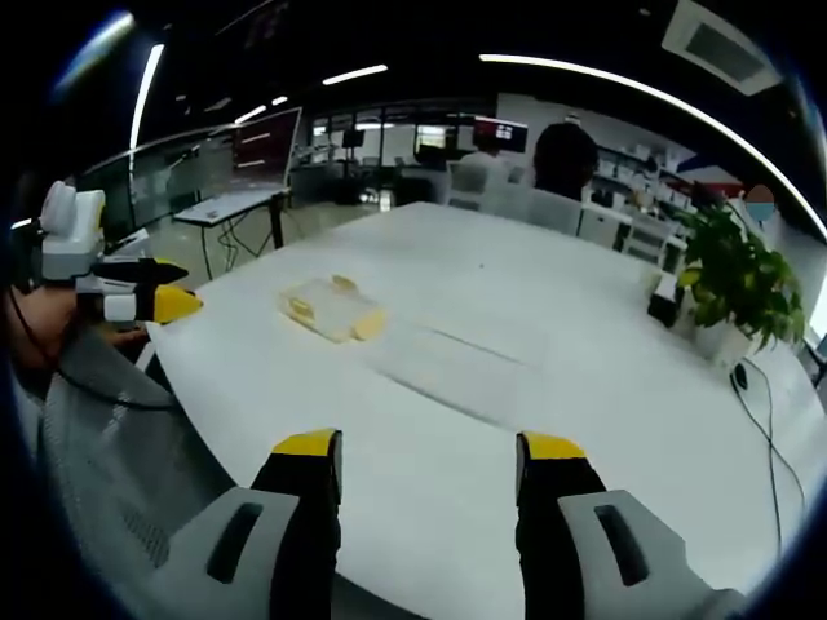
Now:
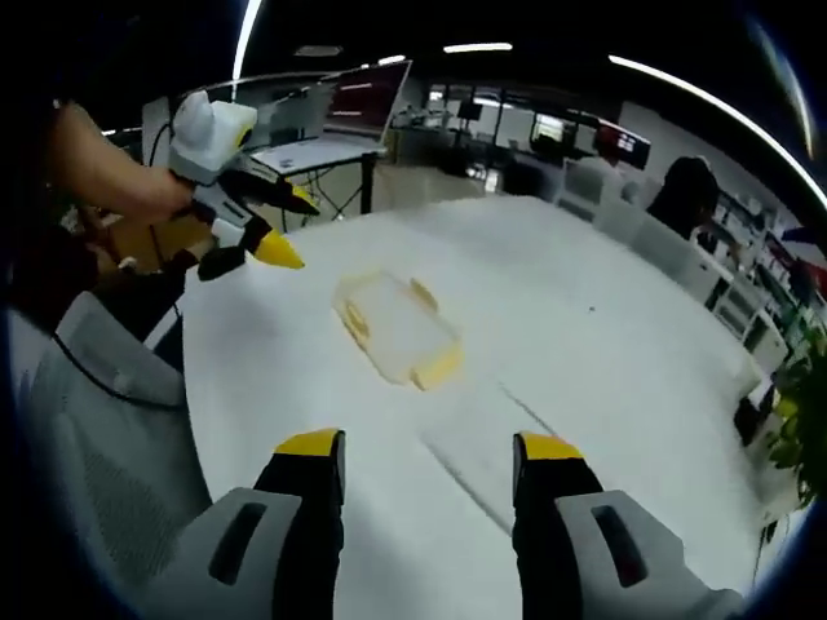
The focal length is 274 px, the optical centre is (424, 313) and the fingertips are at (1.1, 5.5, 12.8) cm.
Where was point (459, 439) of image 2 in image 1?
[400, 362]
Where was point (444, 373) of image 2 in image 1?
[377, 327]
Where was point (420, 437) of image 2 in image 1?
[369, 368]
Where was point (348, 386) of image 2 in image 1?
[306, 353]
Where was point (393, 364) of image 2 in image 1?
[336, 331]
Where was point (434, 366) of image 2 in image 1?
[367, 325]
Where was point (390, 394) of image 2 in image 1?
[338, 349]
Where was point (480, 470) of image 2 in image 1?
[423, 377]
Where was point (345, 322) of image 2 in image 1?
[291, 315]
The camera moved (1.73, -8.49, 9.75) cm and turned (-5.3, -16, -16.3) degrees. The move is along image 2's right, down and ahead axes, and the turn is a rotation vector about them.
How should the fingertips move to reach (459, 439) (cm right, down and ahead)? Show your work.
In image 1: (400, 362)
Lens distortion: too large to triangulate
Depth by eye ≈ 23.3 cm
Right of the camera ≈ 3.2 cm
Down from the camera ≈ 11.6 cm
Offset = (right, down, depth) - fingertips = (3.2, 11.6, 23.3) - (1.1, 5.5, 12.8) = (2.1, 6.1, 10.5) cm
Between the fingers? no
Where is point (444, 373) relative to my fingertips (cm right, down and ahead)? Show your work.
In image 1: (377, 327)
Lens distortion: small
With the camera's turn undone = (377, 327) rotated by (5.3, 16, 16.3) degrees = (455, 299)
Parallax in y = 299 - 373 = -74 px
Pixels from centre = 299 - 313 = -14 px
Depth = (focal length * move down - pixels from centre * move ahead) / parallax = (274 * (-8.49) - (-14) * 9.75) / (-74) = (-2326.26 - (-136.5)) / (-74) = -2189.76 / (-74) = 29.6 cm
Right of the camera = (x - centre x) * depth / focal length = (444 - 424) * 29.6 / 274 = 2.2 cm
Down from the camera = (y - centre y) * depth / focal length = (373 - 313) * 29.6 / 274 = 6.5 cm
Offset = (right, down, depth) - fingertips = (2.2, 6.5, 29.6) - (1.1, 5.5, 12.8) = (1.1, 1.0, 16.8) cm
Between the fingers? no
